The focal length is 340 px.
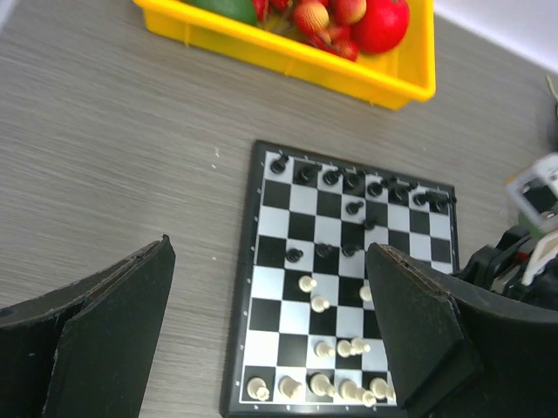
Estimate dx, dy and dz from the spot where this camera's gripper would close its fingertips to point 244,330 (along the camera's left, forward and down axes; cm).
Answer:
(3.0, 17.9, 9.7)

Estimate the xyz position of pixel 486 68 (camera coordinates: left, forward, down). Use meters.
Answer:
(-0.350, 0.571, -0.241)

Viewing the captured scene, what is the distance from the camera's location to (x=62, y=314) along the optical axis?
0.07 metres

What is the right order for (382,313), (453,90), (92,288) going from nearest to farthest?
(92,288)
(382,313)
(453,90)

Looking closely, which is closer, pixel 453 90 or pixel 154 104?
pixel 154 104

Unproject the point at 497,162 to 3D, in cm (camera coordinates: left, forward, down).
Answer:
(-33.5, 52.1, -7.5)

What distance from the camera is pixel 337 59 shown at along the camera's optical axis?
15.31 inches

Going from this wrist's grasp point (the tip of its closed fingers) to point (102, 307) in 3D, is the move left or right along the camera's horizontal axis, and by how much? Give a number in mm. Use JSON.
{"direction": "left", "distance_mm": 42}

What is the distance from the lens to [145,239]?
13.22 inches

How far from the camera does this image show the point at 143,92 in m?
0.37

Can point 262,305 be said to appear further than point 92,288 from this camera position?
Yes

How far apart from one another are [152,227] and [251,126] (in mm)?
162

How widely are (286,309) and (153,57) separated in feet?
1.04

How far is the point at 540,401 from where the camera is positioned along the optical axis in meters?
0.06

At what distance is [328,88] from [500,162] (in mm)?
298

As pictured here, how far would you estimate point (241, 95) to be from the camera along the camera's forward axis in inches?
16.12

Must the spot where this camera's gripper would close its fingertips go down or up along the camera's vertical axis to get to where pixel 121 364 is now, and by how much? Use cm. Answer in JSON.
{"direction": "down", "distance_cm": 2.6}

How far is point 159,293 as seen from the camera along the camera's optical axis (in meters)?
0.13

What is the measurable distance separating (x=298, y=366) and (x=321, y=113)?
29.9 centimetres

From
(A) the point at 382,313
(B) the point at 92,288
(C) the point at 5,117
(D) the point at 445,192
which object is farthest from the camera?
(D) the point at 445,192

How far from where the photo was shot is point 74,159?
13.12 inches

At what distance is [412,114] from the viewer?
0.49 metres

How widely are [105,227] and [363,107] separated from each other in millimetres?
350

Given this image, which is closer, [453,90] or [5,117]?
[5,117]

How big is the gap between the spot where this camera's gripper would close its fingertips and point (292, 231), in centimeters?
22.0

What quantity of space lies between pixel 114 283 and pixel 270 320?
0.26m

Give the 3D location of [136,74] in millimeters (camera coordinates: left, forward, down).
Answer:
(158, 375, -151)
